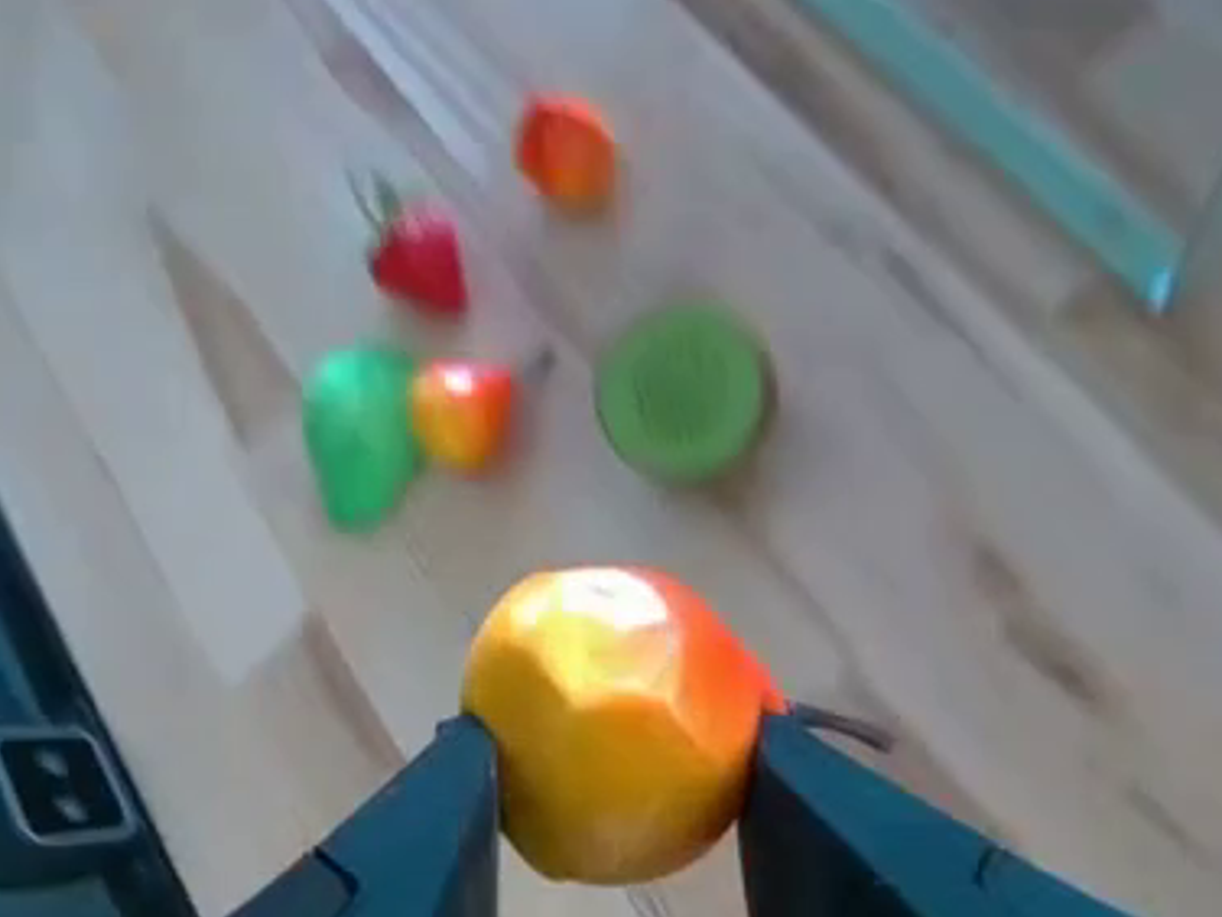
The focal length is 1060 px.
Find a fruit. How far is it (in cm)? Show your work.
Position in the image: (622, 691)
Opposite edges: (580, 570), (676, 867)
Apparent size = √((676 - 580)² + (867 - 570)²) = 312 px
Real size ≈ 2.9 cm
Depth = focal length × real size / apparent size = 1060 × 2.9 / 312 = 9.9 cm
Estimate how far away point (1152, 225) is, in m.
0.277
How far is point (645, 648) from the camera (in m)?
0.095
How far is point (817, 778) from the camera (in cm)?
8.8
